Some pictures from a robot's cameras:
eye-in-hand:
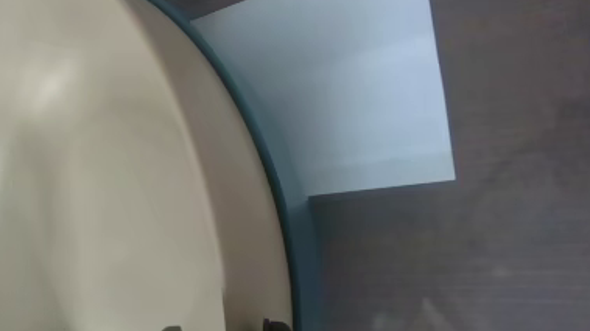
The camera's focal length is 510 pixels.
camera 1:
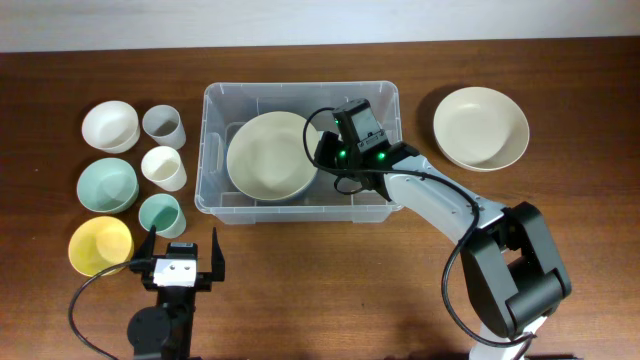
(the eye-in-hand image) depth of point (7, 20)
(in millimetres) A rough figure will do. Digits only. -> 174
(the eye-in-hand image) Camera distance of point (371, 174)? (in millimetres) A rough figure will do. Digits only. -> 166
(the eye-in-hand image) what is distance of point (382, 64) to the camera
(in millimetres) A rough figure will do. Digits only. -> 163
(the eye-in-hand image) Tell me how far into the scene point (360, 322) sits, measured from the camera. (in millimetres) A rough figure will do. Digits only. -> 170
